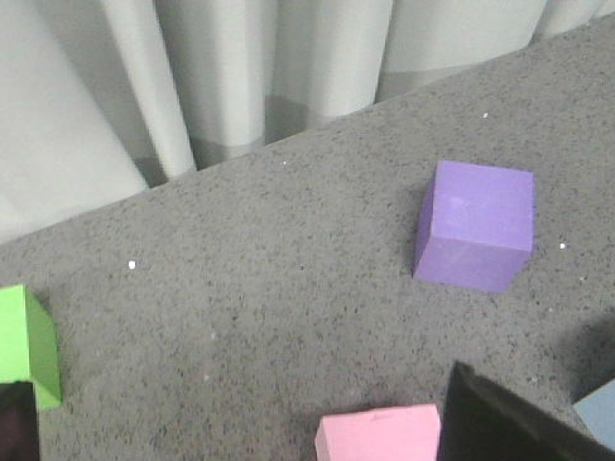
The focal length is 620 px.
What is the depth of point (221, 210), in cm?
46.4
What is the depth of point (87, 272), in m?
0.44
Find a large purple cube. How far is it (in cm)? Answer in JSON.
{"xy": [475, 230], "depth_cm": 37.7}
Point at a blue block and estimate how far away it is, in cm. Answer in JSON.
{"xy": [609, 411], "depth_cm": 35.3}
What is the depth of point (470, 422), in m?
0.10
